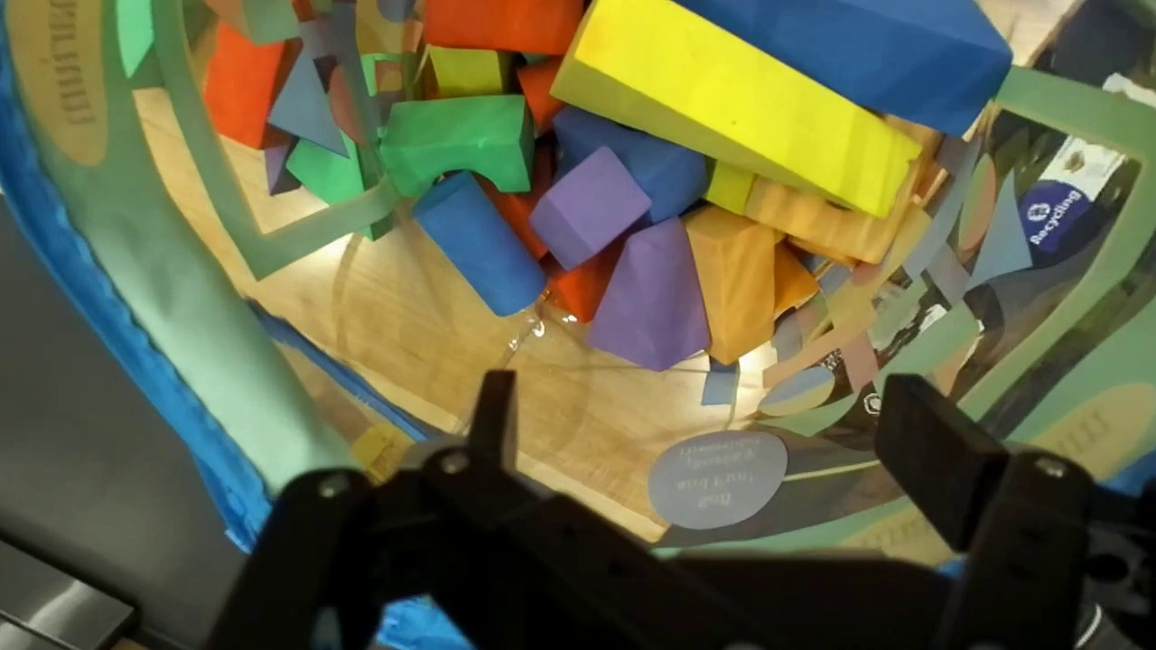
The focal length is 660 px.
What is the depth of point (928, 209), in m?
0.306
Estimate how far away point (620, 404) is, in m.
0.505
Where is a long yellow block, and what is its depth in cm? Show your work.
Location: (660, 73)
Opposite edges: (576, 35), (909, 161)
Size in the image = √((909 − 576)² + (161 − 35)²) = 356 px
True size ≈ 15.0 cm
Distance = focal length × true size / size in the image = 660 × 15.0 / 356 = 27.8 cm
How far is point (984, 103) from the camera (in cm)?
25.6
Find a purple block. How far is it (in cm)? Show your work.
Location: (596, 201)
Opposite edges: (562, 178), (612, 240)
Size in the image = √((612 − 562)² + (240 − 178)²) = 80 px
True size ≈ 3.7 cm
Distance = focal length × true size / size in the image = 660 × 3.7 / 80 = 30.5 cm
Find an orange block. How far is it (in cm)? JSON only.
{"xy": [536, 34], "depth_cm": 32.4}
